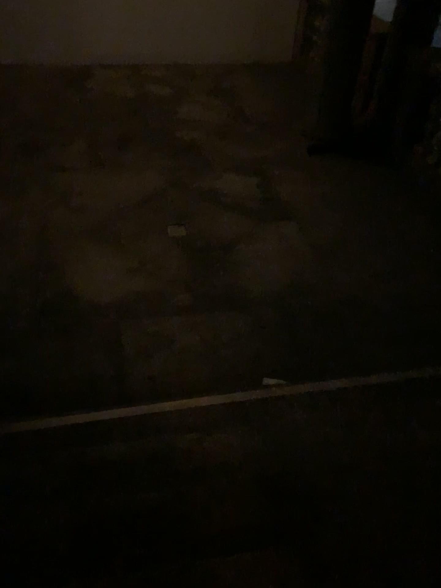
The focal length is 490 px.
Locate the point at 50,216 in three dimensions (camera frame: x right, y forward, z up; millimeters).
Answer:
(-1353, 3883, 575)

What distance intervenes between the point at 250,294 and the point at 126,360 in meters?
0.98

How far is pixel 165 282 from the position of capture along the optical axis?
333 centimetres

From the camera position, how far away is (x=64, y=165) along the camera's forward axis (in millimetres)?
4555

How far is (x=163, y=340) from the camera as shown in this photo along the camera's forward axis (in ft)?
9.57

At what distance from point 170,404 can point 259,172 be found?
287 centimetres

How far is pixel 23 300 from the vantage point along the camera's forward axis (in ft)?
10.2

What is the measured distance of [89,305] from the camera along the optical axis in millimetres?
3107

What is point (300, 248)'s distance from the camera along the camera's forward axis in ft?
12.3

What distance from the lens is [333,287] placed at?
3402 mm

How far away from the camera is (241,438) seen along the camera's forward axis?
82.6 inches

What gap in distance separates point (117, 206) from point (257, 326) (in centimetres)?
174

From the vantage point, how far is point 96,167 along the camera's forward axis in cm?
456

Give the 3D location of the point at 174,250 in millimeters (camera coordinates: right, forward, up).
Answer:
(-336, 3625, 279)

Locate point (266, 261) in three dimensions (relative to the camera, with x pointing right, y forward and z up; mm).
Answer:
(345, 3574, 191)
